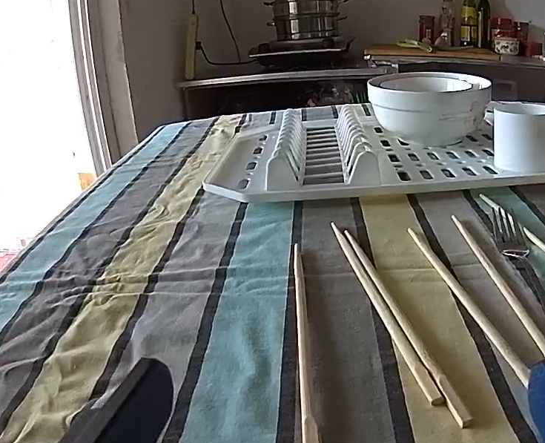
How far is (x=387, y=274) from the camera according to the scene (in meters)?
0.293

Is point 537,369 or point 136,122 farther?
point 136,122

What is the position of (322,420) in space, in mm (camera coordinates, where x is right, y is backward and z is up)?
(20, -190, -89)

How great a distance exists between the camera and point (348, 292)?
279 millimetres

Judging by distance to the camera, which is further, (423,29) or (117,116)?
(423,29)

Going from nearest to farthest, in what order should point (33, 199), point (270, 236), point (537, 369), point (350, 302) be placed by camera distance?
point (537, 369)
point (350, 302)
point (270, 236)
point (33, 199)

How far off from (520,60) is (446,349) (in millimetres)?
1435

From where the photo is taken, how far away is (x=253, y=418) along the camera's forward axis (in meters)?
0.195

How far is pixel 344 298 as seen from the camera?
274 mm

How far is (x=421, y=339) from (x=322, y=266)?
99 millimetres

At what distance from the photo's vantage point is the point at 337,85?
4.917 ft

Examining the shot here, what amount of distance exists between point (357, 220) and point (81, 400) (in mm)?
253

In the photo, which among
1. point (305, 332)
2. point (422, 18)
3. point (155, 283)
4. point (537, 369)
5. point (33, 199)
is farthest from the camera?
point (33, 199)

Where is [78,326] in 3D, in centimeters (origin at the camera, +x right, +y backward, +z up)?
(-13.0, -27.8, -6.7)

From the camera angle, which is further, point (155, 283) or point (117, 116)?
point (117, 116)

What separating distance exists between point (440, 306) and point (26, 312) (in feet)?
0.940

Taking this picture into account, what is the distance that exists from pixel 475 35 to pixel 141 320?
1742 mm

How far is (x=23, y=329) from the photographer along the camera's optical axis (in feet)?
0.921

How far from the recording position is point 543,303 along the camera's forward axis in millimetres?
235

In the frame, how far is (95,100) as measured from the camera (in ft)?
4.263

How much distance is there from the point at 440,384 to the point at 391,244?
148mm

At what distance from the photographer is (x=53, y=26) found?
124.6 centimetres

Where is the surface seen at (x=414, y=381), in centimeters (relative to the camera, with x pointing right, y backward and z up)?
(6.6, -20.2, -7.7)
